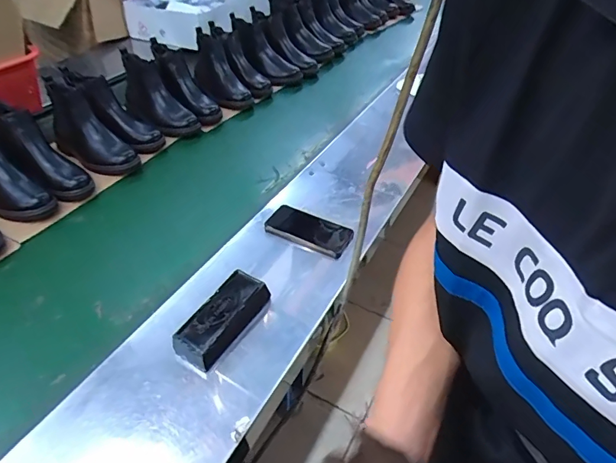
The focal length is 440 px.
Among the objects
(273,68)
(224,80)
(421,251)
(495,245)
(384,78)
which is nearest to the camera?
(495,245)

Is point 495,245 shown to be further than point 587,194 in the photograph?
Yes

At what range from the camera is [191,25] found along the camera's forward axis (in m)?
1.54

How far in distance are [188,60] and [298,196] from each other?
0.57 metres

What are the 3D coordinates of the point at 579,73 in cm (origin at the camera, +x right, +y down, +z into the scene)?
(13.1, -7.6, 21.4)

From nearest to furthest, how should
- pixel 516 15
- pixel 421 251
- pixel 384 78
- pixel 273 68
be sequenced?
pixel 516 15, pixel 421 251, pixel 273 68, pixel 384 78

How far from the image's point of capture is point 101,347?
2.203 feet

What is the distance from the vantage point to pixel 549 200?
0.23m

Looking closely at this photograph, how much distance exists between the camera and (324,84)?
1.42 metres

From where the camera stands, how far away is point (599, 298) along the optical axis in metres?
0.21

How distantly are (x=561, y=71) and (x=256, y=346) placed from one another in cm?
54.1

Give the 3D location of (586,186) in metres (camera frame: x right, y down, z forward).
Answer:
(0.132, -0.021, 0.210)

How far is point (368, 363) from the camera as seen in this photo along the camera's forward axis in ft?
4.76

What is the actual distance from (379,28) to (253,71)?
69.3 cm

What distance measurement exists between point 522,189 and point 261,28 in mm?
1235

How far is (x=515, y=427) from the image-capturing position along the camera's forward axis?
0.38 metres

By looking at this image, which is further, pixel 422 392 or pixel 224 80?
pixel 224 80

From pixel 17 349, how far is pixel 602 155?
741 mm

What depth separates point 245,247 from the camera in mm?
806

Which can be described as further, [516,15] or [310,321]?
[310,321]

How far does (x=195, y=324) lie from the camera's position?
2.074ft

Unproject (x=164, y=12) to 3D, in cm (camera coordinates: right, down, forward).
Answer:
(-45.6, -69.5, 141.0)

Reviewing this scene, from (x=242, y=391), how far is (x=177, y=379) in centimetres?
9.3
